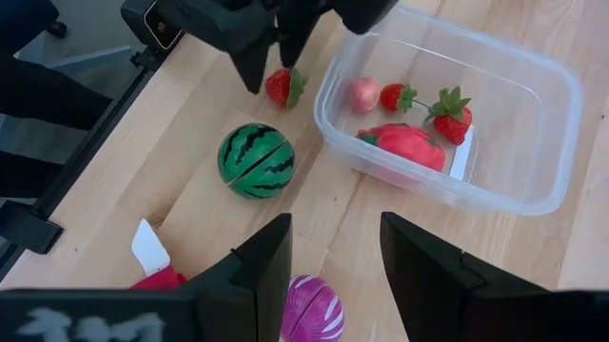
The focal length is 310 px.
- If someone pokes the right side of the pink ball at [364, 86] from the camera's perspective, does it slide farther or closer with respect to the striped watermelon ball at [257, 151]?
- closer
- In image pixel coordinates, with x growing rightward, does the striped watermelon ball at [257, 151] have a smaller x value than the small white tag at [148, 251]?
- no
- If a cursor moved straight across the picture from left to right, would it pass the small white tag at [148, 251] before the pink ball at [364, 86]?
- yes
